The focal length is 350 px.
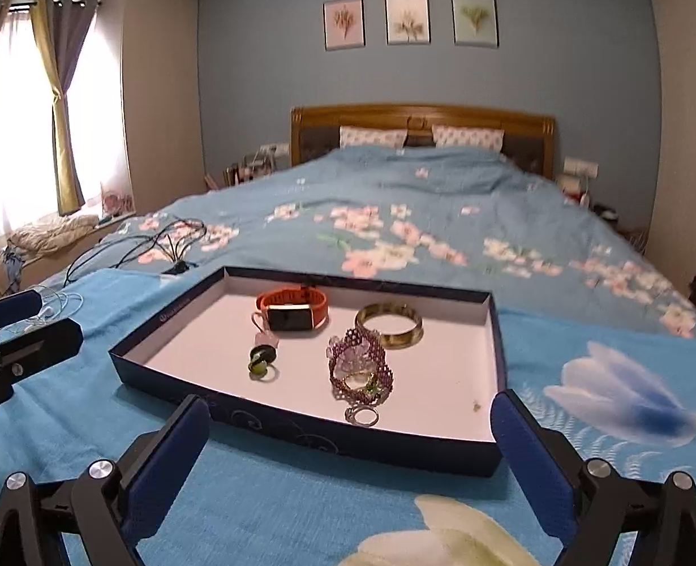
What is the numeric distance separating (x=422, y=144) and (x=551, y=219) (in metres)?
1.21

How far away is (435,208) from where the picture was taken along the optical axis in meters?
1.04

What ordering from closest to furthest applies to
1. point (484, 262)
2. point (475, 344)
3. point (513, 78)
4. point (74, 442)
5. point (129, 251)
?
point (74, 442)
point (475, 344)
point (484, 262)
point (129, 251)
point (513, 78)

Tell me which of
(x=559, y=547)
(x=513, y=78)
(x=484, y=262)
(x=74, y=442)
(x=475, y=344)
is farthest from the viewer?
(x=513, y=78)

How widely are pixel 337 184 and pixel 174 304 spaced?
965mm

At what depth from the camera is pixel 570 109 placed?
1.71m

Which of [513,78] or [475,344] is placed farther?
[513,78]

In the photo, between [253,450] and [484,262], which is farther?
[484,262]

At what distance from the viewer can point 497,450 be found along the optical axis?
156 mm

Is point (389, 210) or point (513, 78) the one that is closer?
point (389, 210)

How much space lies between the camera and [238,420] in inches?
8.09

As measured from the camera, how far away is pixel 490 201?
1.19 metres

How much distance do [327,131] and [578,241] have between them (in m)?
1.85

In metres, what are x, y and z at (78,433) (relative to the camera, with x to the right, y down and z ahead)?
(-0.206, 0.111, 0.187)

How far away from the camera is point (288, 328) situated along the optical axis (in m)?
0.31

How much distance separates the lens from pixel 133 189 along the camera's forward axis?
2.12 m

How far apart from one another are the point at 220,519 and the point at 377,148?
2.05 m

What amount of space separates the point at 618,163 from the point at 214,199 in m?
2.43

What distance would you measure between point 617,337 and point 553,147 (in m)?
2.04

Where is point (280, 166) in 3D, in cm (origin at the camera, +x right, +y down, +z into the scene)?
(-51.8, -91.0, 256.4)

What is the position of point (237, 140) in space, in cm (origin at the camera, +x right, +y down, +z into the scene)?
(-90.3, -118.3, 260.5)

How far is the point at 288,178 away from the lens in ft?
5.31

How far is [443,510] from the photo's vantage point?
0.15 metres
